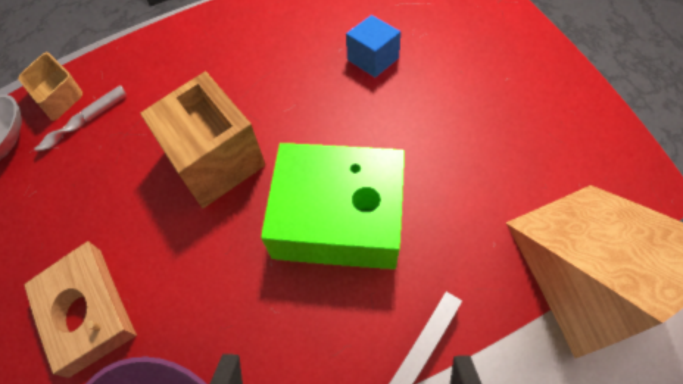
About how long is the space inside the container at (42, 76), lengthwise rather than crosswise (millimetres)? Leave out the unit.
67
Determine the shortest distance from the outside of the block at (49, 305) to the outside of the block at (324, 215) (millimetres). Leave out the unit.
114
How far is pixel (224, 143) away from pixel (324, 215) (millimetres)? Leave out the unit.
85
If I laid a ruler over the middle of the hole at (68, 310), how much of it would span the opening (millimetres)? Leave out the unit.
34
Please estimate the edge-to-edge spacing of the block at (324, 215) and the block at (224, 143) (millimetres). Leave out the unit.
19
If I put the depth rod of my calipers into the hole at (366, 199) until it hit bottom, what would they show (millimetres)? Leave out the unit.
31
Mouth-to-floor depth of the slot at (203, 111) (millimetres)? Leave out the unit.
19
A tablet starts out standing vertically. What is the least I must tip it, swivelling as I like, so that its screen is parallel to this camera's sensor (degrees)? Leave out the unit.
62
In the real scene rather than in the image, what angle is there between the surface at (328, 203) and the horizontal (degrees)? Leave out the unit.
0
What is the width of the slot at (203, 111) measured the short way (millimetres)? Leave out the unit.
20
